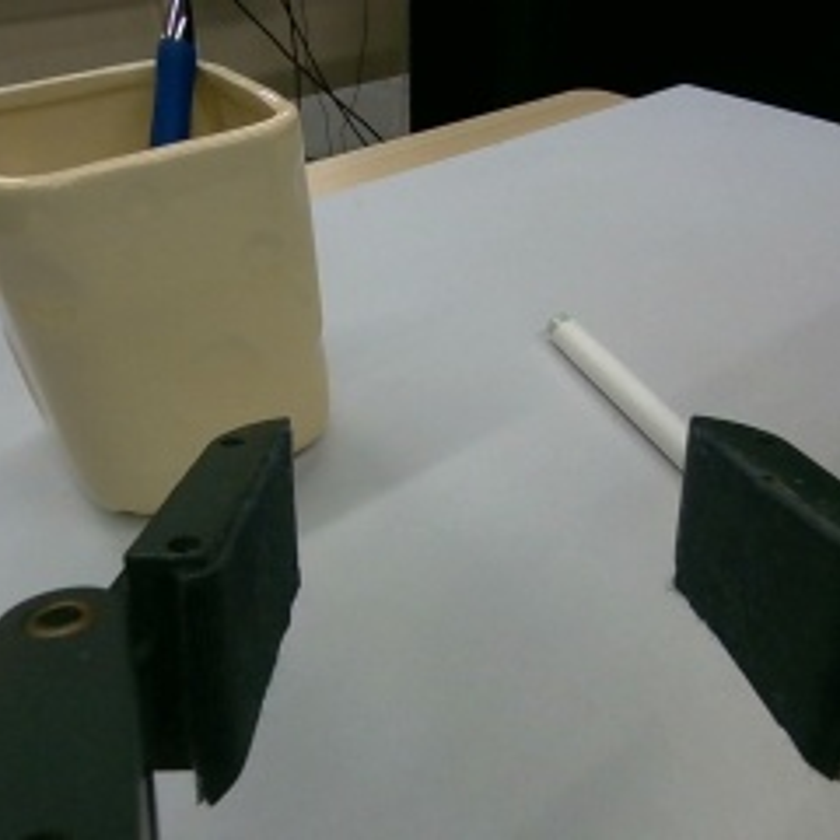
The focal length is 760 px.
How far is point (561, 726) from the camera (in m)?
0.182
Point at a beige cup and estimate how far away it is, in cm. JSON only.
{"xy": [152, 267], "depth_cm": 18.3}
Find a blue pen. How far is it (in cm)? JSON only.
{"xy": [176, 40], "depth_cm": 22.5}
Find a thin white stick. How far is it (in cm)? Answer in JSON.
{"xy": [659, 425], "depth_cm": 25.9}
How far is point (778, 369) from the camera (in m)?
0.296
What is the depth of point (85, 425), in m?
0.203
